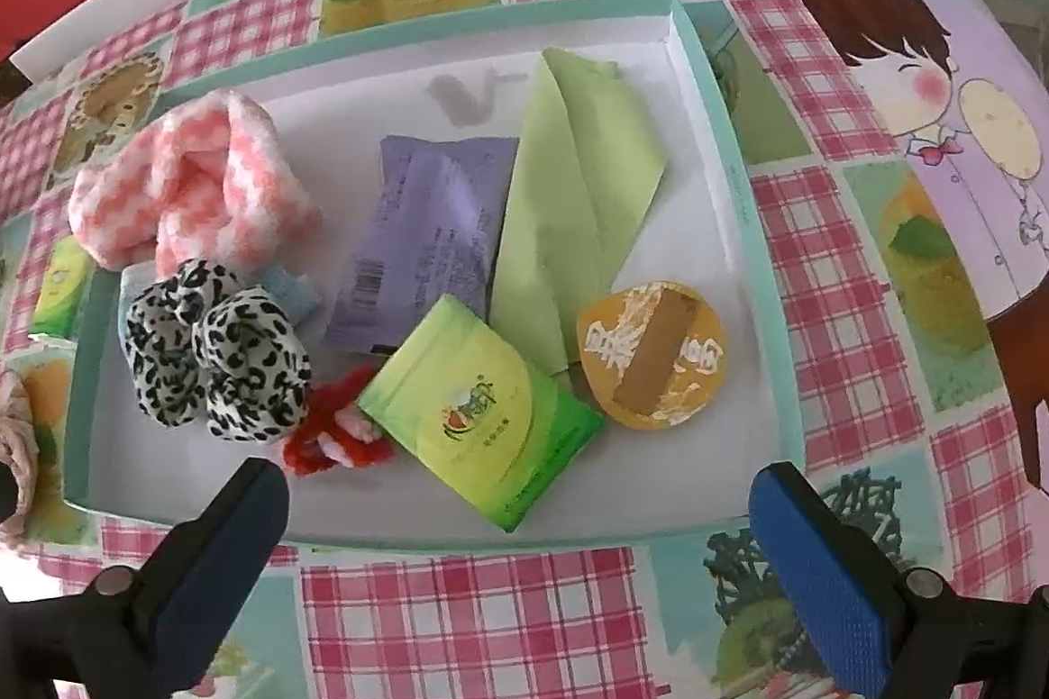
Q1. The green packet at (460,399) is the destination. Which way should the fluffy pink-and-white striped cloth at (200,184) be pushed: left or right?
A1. right

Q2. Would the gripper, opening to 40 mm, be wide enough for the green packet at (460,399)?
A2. No.

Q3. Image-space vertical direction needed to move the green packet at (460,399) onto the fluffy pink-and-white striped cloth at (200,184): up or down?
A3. up

